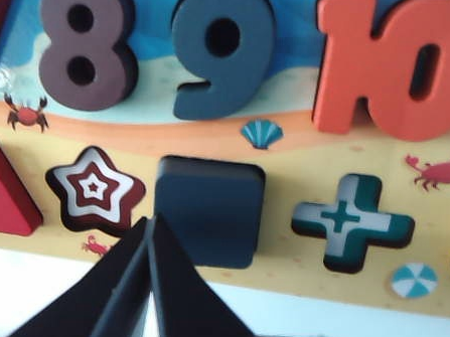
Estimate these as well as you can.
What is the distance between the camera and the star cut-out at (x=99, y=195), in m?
0.154m
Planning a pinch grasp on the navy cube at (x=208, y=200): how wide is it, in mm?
31mm
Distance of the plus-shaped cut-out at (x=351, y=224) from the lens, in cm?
14.1cm
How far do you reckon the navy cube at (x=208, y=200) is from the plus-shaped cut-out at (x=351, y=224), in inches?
1.8in
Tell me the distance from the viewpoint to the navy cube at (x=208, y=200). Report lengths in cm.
13.3cm
